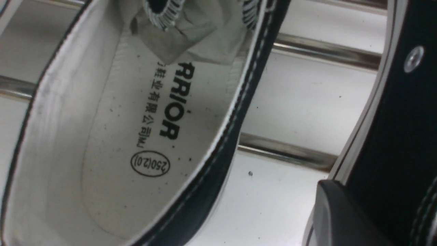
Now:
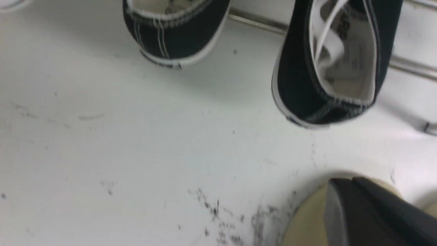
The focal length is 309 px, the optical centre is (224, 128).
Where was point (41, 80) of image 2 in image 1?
out of view
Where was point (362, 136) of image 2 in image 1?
out of view
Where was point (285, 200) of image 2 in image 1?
out of view
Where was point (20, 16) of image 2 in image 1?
out of view
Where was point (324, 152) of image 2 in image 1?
out of view
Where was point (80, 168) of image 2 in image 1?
out of view
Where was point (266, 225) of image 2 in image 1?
out of view
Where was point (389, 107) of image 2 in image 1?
out of view
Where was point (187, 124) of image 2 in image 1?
out of view
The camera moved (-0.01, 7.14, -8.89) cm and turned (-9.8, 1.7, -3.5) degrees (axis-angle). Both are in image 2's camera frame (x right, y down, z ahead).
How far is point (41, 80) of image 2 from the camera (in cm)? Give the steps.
Match in image 1: out of view, so can't triangulate
Depth by eye ≈ 31.9 cm
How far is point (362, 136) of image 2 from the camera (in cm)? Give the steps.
Match in image 1: out of view, so can't triangulate
Depth by eye ≈ 32.0 cm
